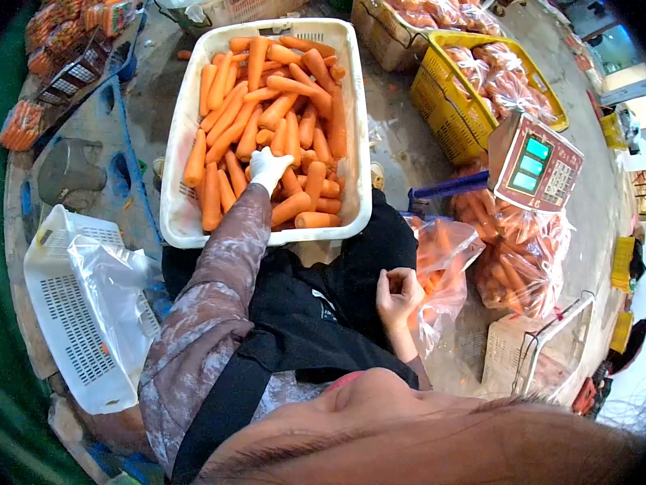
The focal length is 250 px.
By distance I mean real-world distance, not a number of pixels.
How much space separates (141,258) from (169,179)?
0.30 m

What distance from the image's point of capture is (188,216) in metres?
0.57

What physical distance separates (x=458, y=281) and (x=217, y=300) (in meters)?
0.67

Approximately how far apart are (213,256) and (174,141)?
355mm

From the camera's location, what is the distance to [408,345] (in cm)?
41.2

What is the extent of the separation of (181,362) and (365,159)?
481 millimetres

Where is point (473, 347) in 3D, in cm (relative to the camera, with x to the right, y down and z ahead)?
(69.8, 47.1, 91.5)

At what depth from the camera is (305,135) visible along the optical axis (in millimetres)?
665

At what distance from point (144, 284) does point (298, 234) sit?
519 mm

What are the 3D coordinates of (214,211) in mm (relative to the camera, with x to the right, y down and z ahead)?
(-284, -84, 606)

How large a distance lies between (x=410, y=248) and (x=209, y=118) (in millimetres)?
627

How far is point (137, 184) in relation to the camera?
686mm

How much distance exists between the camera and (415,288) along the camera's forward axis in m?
0.38

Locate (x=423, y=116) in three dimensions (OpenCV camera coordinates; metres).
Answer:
(0.421, -0.523, 0.876)

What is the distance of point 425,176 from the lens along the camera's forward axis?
34.76 inches

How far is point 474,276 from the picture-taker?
856 millimetres

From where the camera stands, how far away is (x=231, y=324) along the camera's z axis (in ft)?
0.69

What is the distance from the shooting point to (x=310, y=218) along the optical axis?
584mm
